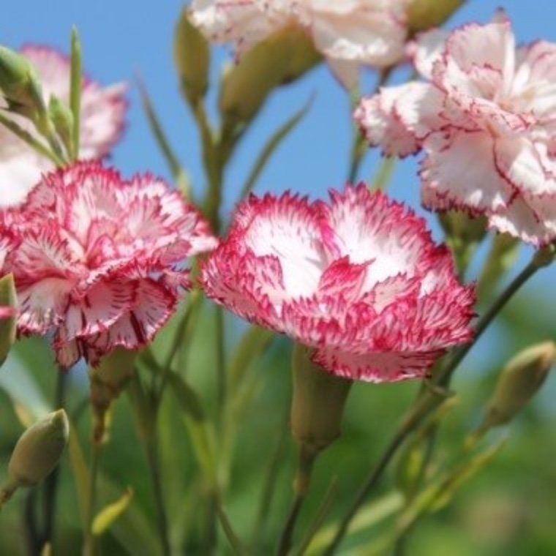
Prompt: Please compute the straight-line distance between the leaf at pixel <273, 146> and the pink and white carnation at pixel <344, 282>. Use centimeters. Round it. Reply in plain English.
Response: Measured in 3D, the distance from the leaf at pixel <273, 146> to the pink and white carnation at pixel <344, 282> is 12 cm.

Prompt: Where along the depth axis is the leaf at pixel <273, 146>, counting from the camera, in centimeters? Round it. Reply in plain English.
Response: The leaf at pixel <273, 146> lies at roughly 54 cm from the camera.

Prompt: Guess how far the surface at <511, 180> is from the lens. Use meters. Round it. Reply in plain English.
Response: The camera is separated from the surface at <511, 180> by 0.45 m.

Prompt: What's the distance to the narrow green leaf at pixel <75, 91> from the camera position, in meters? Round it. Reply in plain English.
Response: Seen from the camera, the narrow green leaf at pixel <75, 91> lies at a depth of 0.47 m.

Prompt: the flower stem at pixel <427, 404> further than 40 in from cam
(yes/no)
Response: No.

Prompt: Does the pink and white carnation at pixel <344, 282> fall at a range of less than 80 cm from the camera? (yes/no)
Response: Yes.

